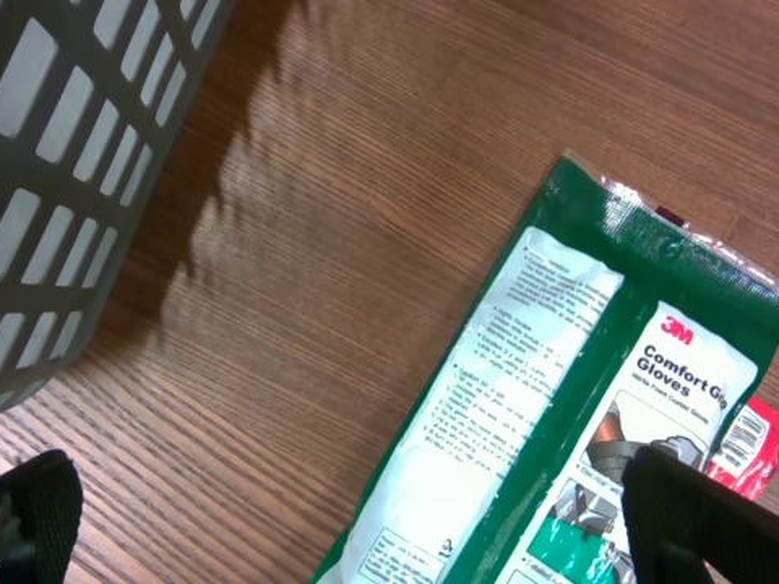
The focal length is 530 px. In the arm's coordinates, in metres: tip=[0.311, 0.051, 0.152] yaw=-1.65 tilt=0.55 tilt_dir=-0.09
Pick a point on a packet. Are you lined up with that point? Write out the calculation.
Packet: pixel (611, 349)
Where the gripper would land: (351, 392)
Gap right in the image: about 0.122 m
Gap up in the image: about 0.022 m
Image right, in the arm's axes = (cos(yaw), sin(yaw)) = (cos(-1.65), sin(-1.65)) = (-0.079, -0.997)
Image up, in the arm's axes = (-sin(yaw), cos(yaw)) = (0.997, -0.079)
Move = gap right * image right + gap up * image up = 0.122 * (-0.079, -0.997) + 0.022 * (0.997, -0.079) = (0.012, -0.123) m
Goal = tip + move = (0.311, 0.051) + (0.012, -0.123) = (0.323, -0.072) m
Distance to move = sqrt(0.012^2 + (-0.123)^2) = 0.124 m
Lined up (within 0.02 m)? 0.124 >= 0.02, so no
